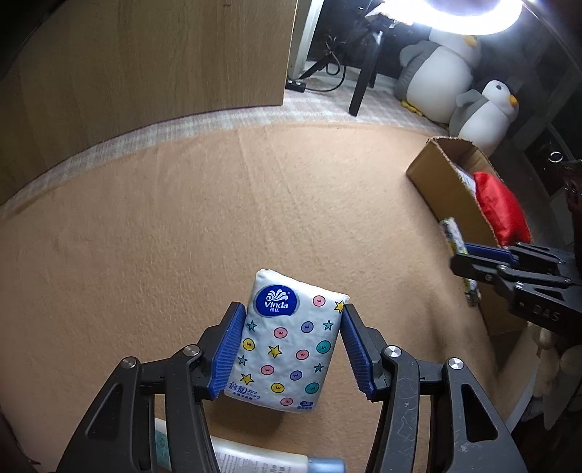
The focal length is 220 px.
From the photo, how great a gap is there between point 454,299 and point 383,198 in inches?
5.62

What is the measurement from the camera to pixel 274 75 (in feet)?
0.760

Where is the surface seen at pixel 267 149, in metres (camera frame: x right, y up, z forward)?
(-0.027, 0.108, 0.228)

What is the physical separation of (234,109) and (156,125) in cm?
10.8

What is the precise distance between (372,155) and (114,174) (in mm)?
314

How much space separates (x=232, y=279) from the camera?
0.166 m

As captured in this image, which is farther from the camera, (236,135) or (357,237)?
(236,135)

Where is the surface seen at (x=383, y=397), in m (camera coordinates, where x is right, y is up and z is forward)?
(0.033, -0.054, 0.063)

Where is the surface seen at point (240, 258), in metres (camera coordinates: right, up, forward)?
(-0.041, -0.008, 0.174)

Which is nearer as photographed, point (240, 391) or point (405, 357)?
point (405, 357)

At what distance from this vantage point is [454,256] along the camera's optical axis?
0.474 feet

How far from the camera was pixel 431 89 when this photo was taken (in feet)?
1.024

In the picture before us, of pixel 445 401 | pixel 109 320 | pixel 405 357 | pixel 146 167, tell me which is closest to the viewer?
pixel 445 401

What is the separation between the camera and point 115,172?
18.3 centimetres

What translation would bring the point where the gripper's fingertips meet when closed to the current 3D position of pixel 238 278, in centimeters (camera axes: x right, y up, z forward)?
(-4.0, 1.2, 3.7)

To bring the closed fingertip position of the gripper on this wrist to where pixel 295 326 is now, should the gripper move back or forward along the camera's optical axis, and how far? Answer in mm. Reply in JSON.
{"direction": "back", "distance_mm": 21}

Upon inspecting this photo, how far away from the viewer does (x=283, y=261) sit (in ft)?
0.590

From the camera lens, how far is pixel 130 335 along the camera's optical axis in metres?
0.131

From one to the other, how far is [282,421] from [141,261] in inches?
6.58

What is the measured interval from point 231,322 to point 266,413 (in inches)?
3.58

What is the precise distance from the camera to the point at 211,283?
16.2cm

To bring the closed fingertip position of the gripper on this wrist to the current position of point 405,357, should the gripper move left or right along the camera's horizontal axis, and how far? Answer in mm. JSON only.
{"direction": "right", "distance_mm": 44}

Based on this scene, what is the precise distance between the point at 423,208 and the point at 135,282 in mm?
314

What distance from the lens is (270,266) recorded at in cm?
17.6

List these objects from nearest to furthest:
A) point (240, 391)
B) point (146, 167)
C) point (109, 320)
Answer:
point (240, 391), point (109, 320), point (146, 167)

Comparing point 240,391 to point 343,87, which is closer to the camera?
point 240,391

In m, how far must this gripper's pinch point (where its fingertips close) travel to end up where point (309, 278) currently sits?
0.051
